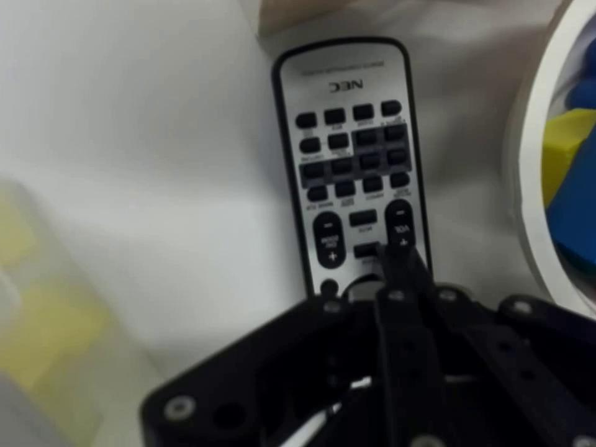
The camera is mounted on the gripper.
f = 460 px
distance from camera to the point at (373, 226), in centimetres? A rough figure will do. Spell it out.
Eighteen centimetres

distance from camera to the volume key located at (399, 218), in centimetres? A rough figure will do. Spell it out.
Eighteen centimetres

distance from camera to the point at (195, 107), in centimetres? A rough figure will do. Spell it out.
Eighteen centimetres

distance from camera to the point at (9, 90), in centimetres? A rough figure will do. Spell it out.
Seventeen centimetres

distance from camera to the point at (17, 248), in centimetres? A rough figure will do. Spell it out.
Eighteen centimetres

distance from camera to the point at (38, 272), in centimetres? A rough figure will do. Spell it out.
Eighteen centimetres

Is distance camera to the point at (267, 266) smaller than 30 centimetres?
Yes

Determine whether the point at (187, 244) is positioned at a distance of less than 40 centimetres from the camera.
Yes

